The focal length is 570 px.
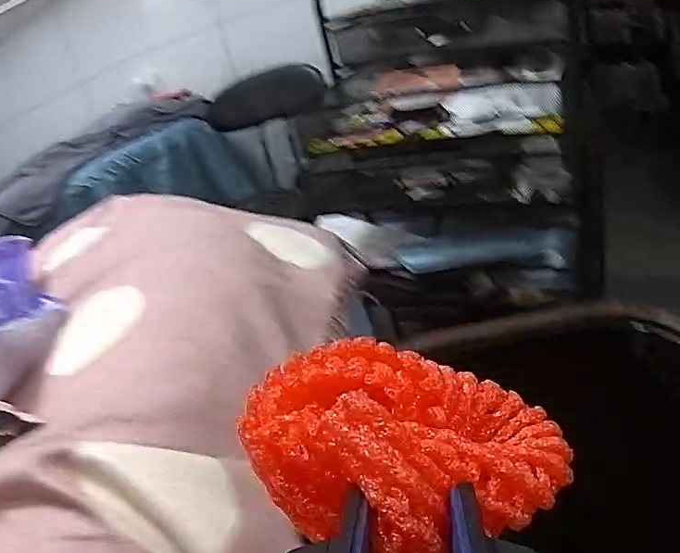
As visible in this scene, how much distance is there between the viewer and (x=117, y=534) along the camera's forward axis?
0.176m

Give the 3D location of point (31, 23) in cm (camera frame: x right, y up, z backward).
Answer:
(-105.2, 88.5, -159.6)

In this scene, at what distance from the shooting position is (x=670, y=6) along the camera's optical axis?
2.448 metres

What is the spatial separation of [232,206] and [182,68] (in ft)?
1.522

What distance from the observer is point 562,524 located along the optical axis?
37.1cm

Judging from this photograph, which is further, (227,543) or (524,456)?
(227,543)

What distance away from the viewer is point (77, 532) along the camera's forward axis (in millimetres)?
175

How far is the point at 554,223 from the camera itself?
751 mm

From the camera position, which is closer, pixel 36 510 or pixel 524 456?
pixel 524 456

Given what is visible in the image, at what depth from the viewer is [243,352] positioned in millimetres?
301

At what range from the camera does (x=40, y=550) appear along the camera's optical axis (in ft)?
0.559

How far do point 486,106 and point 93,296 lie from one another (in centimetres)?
46.7

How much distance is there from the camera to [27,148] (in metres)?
1.910

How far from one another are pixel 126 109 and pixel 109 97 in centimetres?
43.9

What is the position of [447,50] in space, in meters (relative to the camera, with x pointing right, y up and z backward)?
(0.129, 0.296, -0.690)

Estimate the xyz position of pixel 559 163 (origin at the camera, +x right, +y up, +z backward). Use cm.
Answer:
(24.0, 13.3, -59.9)

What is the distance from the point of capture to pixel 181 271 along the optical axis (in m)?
0.358

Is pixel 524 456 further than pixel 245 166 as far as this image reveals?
No

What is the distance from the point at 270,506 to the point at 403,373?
0.308 ft

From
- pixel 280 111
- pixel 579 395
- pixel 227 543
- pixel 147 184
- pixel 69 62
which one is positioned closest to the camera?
pixel 227 543

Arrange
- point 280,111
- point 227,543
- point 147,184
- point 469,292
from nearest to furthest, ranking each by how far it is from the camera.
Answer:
1. point 227,543
2. point 469,292
3. point 147,184
4. point 280,111

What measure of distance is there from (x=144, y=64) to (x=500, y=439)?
165.2cm

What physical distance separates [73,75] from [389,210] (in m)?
1.450
